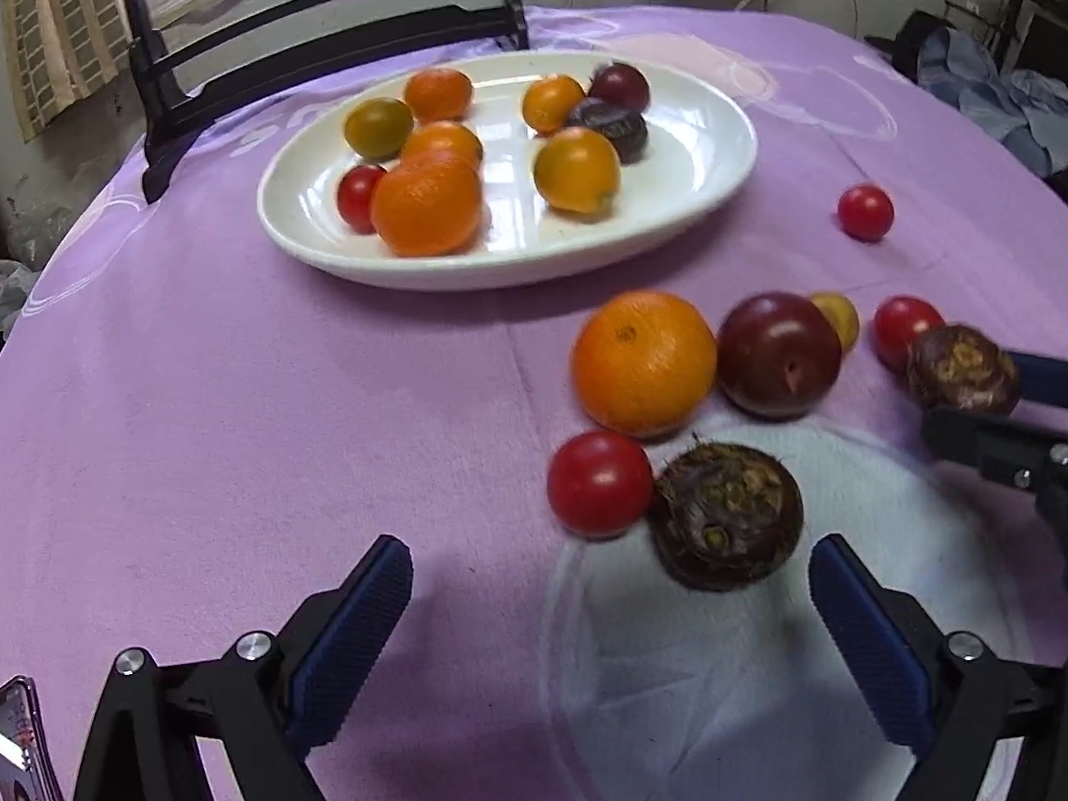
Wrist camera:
The lone tomato seen at (x=865, y=212) — depth in cm? A rough figure will do.
22 cm
The dark plum is how far from the camera in cm? A rough figure will do.
14 cm
Teleop here, how wide is the red cherry tomato seen at (x=599, y=485) so I can set the jaws in cm? A rough figure will do.
3 cm
Please tell me the depth of the red cherry tomato seen at (x=599, y=485) as seen from the camera. Give it in cm. A rough figure will do.
12 cm
Along the viewing direction, how far away is the purple tablecloth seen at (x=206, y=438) in cm? A rough figure will do.
15 cm
